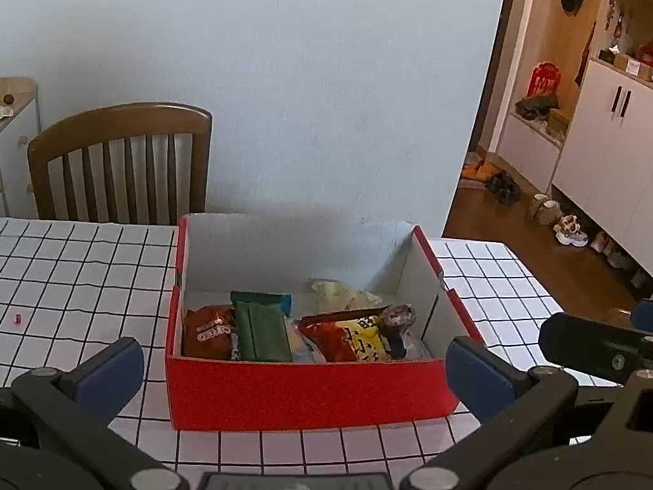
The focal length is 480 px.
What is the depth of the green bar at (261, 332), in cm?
46.0
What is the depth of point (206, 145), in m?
1.145
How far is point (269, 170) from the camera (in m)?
1.373
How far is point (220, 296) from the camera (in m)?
0.567
